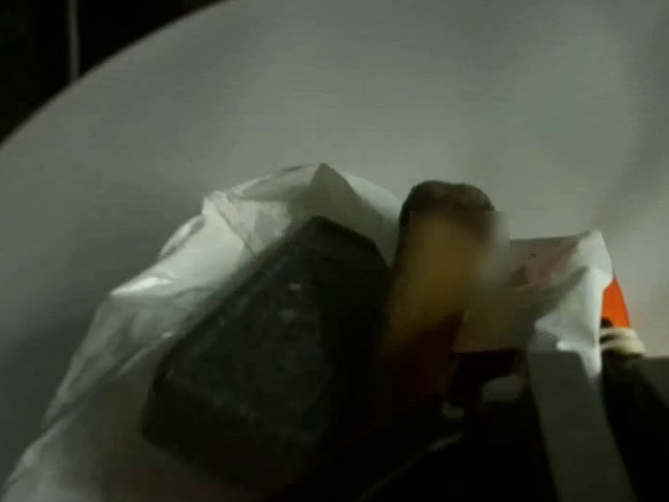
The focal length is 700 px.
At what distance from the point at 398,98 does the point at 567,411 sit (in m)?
0.296

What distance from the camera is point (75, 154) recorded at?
1.641 feet

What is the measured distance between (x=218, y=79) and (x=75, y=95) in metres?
0.119

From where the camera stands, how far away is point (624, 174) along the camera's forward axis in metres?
0.314

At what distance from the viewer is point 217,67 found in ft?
1.476

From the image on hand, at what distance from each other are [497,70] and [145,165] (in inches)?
9.17

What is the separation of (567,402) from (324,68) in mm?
330

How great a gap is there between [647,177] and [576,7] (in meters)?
0.097

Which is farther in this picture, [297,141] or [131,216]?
[131,216]

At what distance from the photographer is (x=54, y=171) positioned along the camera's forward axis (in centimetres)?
50.8

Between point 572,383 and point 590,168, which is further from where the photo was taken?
point 590,168

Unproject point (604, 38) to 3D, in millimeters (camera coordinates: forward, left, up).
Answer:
(331, -132, 105)

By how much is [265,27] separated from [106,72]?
0.126m

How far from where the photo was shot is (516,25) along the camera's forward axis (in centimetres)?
35.6

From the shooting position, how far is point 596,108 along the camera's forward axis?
0.327 metres

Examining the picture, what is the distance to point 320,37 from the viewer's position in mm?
416

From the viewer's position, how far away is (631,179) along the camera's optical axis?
1.025 ft

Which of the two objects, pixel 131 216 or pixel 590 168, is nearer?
pixel 590 168

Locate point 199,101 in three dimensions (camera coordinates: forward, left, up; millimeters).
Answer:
(452, 81, 92)

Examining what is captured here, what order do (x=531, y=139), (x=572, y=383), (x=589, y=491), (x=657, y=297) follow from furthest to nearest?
1. (x=531, y=139)
2. (x=657, y=297)
3. (x=572, y=383)
4. (x=589, y=491)

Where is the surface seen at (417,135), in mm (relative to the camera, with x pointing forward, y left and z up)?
(373, -45, 62)

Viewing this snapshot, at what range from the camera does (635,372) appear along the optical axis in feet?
0.421

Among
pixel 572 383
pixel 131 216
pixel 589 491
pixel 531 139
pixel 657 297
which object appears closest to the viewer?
pixel 589 491
